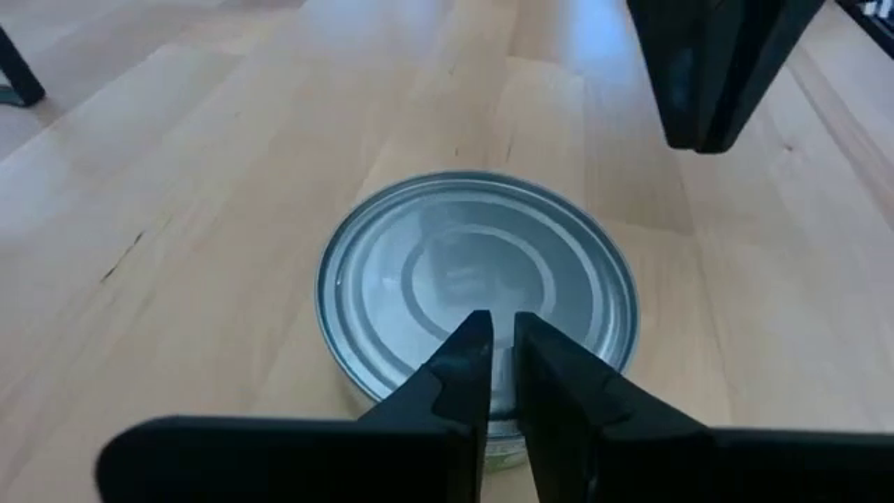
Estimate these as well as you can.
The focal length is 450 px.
(1) With a tolerance of 0.8 cm, is the gripper pointed at the silver-topped tin at (464, 242)?
Solution: no
(2) What's the forward offset of the silver-topped tin at (464, 242) from the fingertips along the tool axis?
Solution: Around 2.0 cm to go.
